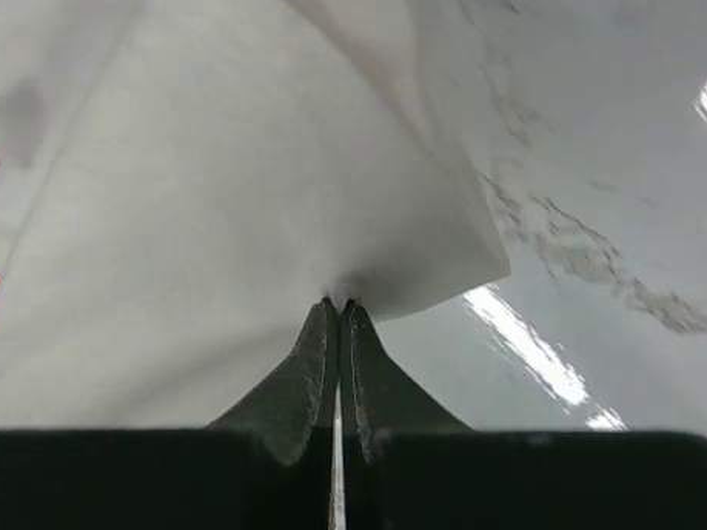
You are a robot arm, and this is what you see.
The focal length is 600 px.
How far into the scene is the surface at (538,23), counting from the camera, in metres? 0.181 metres
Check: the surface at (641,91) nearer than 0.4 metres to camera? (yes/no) yes
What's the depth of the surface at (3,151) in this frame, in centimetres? 27.6 centimetres
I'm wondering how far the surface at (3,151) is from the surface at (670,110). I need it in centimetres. 27.6 centimetres
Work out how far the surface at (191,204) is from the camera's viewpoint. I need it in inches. 9.3 inches
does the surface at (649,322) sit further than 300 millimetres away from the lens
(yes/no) no
